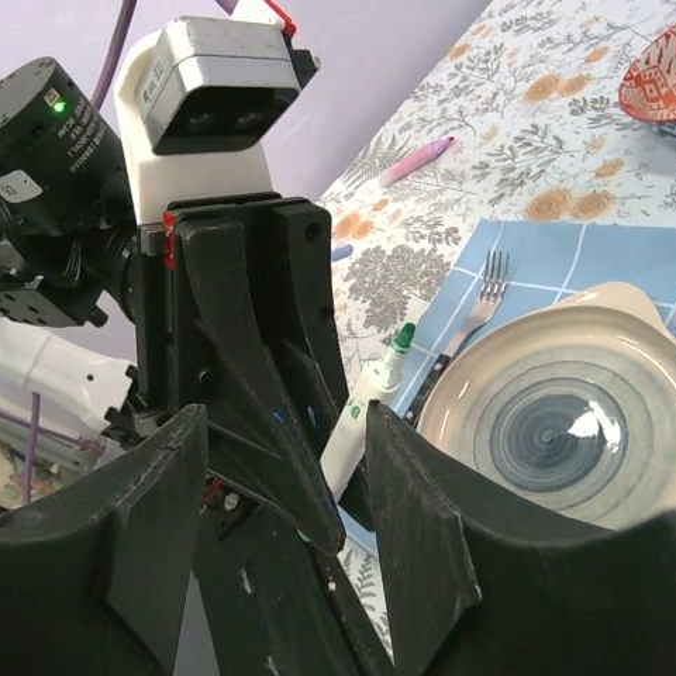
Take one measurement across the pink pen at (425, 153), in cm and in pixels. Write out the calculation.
True span ≈ 10.1 cm
Edges: (379, 180), (454, 138)
Apparent span = sqrt((454 - 379)^2 + (180 - 138)^2) = 86 px
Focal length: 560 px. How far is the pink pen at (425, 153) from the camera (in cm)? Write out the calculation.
Depth = focal length * true span / apparent span = 560 * 10.1 / 86 = 65.8 cm
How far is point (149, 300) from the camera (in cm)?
20.8
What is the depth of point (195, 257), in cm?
18.2
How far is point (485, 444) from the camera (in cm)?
38.7
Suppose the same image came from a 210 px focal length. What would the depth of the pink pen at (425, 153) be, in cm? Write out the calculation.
Depth = focal length * true span / apparent span = 210 * 10.1 / 86 = 24.7 cm
